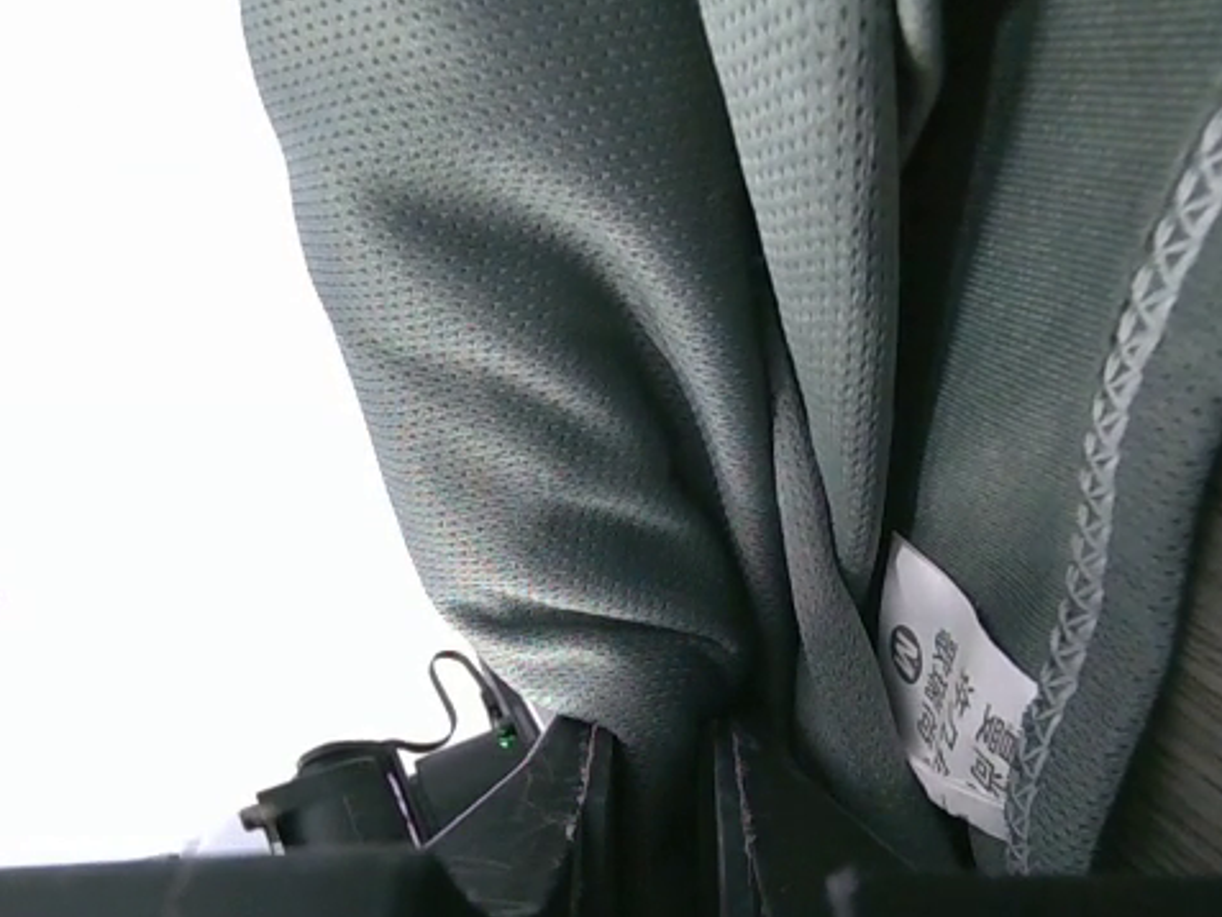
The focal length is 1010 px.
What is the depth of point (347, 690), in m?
0.86
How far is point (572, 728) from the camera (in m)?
0.12
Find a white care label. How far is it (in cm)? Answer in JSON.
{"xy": [949, 680], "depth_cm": 10.8}
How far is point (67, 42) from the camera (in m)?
0.56
